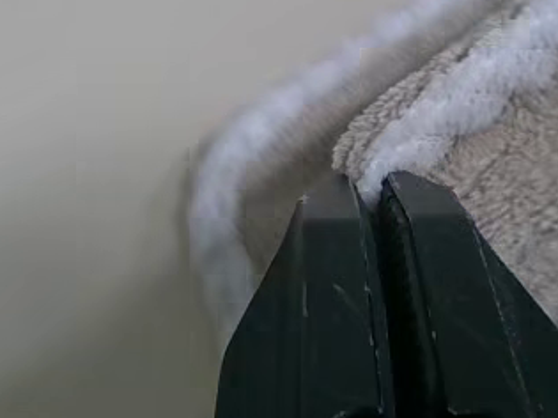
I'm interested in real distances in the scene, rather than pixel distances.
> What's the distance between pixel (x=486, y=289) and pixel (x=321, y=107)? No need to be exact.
Roughly 6 cm.
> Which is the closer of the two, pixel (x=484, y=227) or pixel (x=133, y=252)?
Pixel (x=484, y=227).
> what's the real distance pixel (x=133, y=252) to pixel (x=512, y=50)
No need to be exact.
Roughly 8 cm.
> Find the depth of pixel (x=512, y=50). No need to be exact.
Roughly 10 cm.
